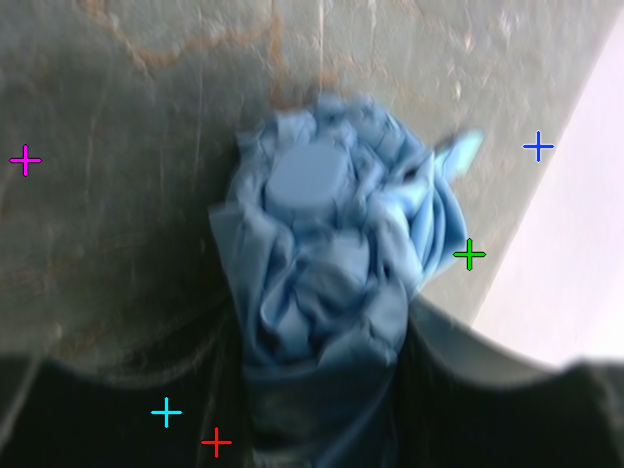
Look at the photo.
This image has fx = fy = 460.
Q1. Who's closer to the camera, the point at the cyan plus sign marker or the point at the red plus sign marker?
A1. the point at the cyan plus sign marker

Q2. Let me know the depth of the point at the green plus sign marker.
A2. 44.7 centimetres

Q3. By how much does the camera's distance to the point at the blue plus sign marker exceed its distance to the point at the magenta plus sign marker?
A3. 44.9 centimetres

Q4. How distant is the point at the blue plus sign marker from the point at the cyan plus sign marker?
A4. 56.6 centimetres

